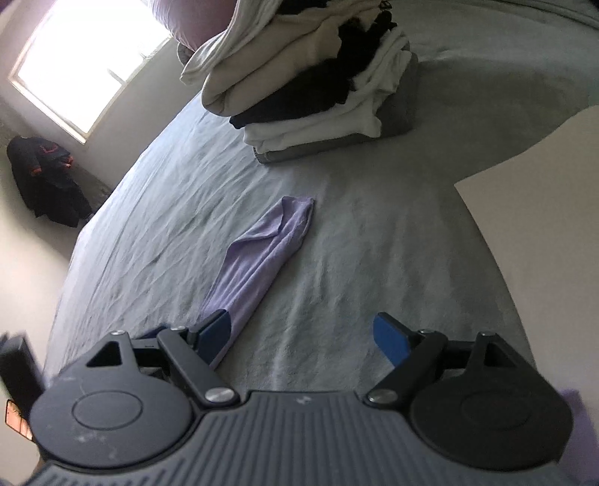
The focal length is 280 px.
* **camera depth of pixel (243, 125):** 321 mm
* **pixel (218, 289) observed depth:** 274 mm
* **pixel (456, 414) camera depth:** 44 mm
